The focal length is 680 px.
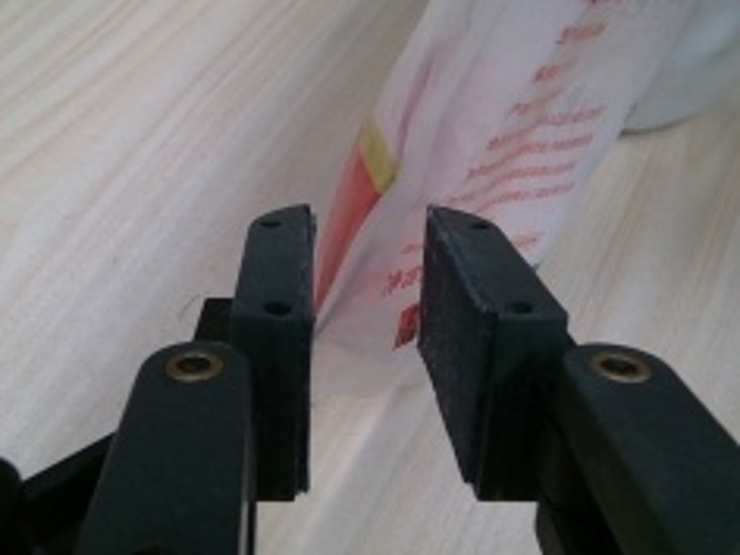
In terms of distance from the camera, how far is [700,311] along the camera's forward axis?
22.8 cm

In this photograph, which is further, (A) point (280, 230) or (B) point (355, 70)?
(B) point (355, 70)

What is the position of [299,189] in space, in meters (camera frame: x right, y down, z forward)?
(-0.023, -0.028, 0.219)

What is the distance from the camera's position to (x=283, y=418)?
0.272 ft

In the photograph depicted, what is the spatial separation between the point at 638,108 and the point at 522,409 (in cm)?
19.5

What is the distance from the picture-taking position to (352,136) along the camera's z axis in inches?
9.21

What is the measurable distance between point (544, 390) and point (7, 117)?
7.81 inches

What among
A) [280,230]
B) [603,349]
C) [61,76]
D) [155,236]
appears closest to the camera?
[603,349]

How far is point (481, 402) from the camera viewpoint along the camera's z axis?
8.3cm

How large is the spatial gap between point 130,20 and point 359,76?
0.280 feet

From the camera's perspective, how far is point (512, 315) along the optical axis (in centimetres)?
7.9

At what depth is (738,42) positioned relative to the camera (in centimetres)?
22.8

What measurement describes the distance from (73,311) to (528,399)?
145 millimetres

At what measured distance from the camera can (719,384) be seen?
0.217m

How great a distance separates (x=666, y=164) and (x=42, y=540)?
24.7 centimetres

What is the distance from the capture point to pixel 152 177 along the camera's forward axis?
8.29 inches

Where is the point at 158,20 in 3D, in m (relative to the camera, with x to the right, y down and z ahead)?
(-0.077, -0.094, 0.242)

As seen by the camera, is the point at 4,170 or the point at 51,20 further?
the point at 51,20

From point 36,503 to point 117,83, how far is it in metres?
0.193

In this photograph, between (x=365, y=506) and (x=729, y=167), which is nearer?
(x=365, y=506)

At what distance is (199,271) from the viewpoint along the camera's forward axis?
199 mm

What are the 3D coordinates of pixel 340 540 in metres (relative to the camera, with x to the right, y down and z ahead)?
(-0.008, 0.067, 0.173)

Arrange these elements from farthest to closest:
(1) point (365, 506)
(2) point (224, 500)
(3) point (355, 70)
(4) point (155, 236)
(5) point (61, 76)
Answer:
(3) point (355, 70) → (5) point (61, 76) → (4) point (155, 236) → (1) point (365, 506) → (2) point (224, 500)
